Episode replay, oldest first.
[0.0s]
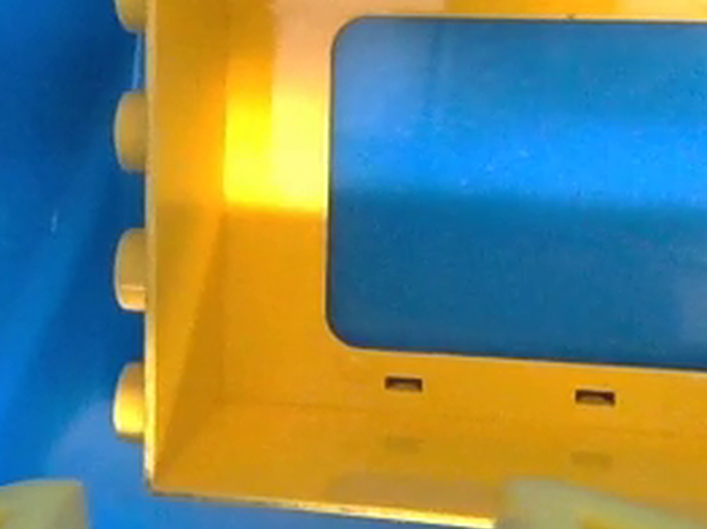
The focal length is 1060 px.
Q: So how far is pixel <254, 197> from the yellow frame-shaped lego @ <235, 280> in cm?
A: 1.2 cm
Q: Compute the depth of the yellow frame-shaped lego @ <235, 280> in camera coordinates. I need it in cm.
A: 14.2 cm
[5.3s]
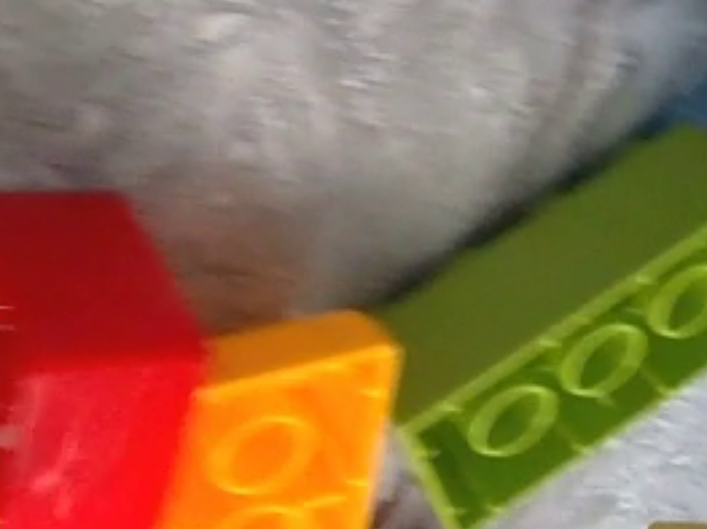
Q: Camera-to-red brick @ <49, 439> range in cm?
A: 10.5 cm
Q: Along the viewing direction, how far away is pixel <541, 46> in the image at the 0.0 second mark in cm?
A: 13.1 cm
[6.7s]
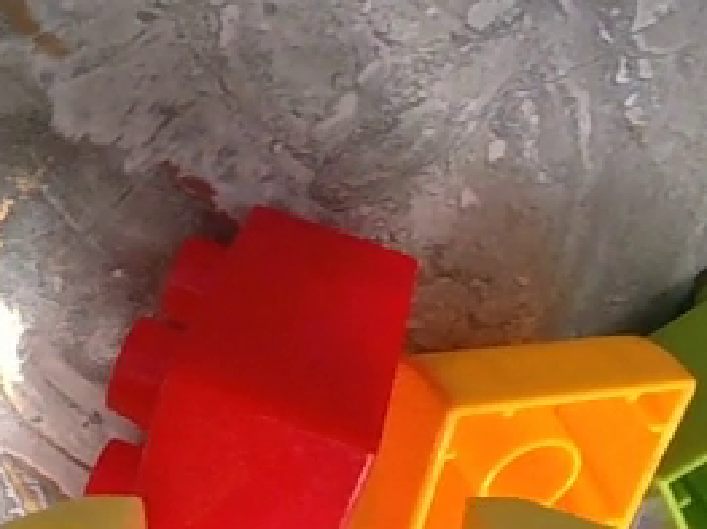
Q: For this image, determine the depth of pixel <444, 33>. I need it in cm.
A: 11.1 cm
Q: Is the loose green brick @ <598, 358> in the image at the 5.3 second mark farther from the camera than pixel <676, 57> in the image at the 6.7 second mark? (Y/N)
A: Y
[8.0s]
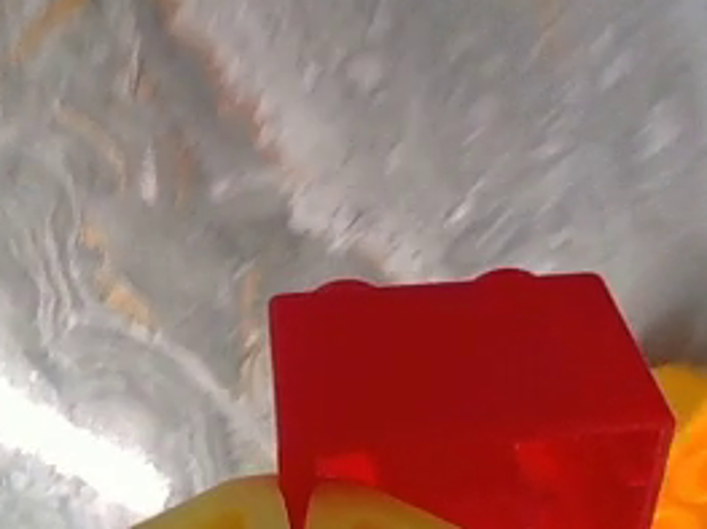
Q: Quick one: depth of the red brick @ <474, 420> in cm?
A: 9.4 cm
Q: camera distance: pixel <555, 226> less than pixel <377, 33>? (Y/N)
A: N
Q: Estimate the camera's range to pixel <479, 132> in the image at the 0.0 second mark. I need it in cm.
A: 13.5 cm
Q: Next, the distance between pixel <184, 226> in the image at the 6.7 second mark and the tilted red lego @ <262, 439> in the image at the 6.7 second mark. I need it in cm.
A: 2.9 cm
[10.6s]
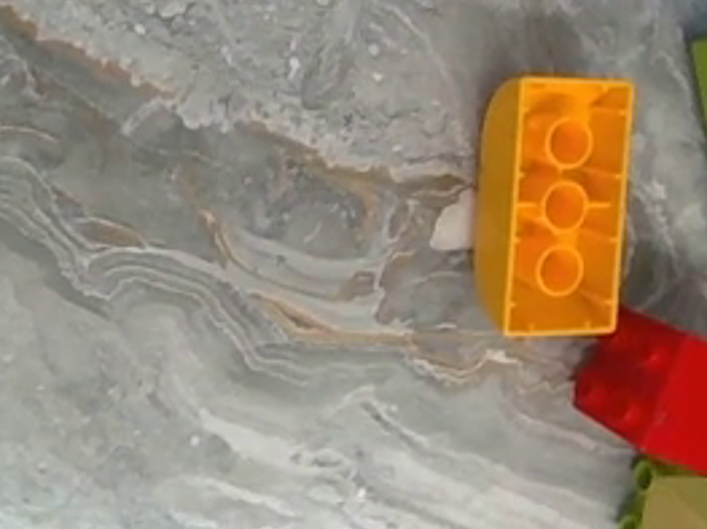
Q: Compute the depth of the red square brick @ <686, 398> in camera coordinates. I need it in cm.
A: 27.6 cm
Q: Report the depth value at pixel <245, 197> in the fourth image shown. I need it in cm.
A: 17.3 cm
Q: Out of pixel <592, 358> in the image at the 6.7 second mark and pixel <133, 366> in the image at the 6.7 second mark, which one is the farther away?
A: pixel <592, 358> in the image at the 6.7 second mark
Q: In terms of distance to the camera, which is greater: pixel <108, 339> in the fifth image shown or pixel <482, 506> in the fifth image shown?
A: pixel <482, 506> in the fifth image shown
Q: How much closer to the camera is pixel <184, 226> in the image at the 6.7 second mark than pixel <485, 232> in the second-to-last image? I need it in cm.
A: 7.6 cm
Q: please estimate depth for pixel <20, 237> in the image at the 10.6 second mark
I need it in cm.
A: 24.3 cm
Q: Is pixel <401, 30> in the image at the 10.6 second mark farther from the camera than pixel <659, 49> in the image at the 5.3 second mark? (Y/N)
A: Y
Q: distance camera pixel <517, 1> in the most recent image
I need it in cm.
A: 27.3 cm
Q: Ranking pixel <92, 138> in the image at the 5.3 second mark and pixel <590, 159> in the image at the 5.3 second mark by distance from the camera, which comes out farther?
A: pixel <590, 159> in the image at the 5.3 second mark
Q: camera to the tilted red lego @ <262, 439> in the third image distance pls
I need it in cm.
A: 9.6 cm
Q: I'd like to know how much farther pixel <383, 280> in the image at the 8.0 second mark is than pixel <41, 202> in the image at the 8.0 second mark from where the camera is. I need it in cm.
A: 2.6 cm
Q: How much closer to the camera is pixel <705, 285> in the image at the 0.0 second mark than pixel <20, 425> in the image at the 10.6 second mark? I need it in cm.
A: 11.8 cm
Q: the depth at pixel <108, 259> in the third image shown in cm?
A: 11.4 cm
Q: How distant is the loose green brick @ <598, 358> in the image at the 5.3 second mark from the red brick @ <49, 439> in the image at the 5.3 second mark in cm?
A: 8.8 cm
